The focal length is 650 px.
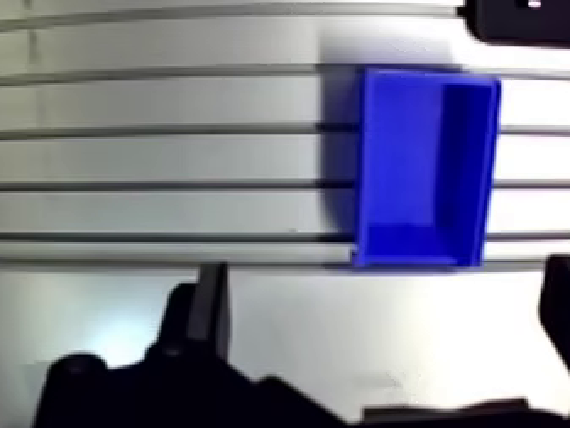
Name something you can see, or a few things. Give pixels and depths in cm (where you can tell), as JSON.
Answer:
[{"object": "smooth plate", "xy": [137, 342]}, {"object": "blue bin", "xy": [423, 166], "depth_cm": 55.0}]

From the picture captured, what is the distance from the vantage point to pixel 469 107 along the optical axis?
51.2cm

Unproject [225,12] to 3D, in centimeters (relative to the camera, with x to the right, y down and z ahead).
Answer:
(-4.8, -16.5, 51.5)

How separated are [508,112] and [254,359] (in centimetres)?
32.3

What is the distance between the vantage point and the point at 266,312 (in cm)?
59.4

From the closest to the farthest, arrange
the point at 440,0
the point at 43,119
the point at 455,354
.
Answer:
the point at 440,0, the point at 43,119, the point at 455,354

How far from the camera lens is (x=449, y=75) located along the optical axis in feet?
1.481

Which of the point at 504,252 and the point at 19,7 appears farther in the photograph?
the point at 504,252

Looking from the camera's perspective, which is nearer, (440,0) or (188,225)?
(440,0)

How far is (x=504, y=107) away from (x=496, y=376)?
0.269 m

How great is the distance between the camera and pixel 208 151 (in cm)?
55.2

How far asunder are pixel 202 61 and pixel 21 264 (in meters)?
0.265

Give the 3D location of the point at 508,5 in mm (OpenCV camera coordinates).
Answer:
(185, -171, 496)

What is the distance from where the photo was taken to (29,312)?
1.972ft

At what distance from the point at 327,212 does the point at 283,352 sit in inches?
5.66

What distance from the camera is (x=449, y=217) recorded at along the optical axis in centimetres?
55.3

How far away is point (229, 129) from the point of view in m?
0.549

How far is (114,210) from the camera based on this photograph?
574 millimetres
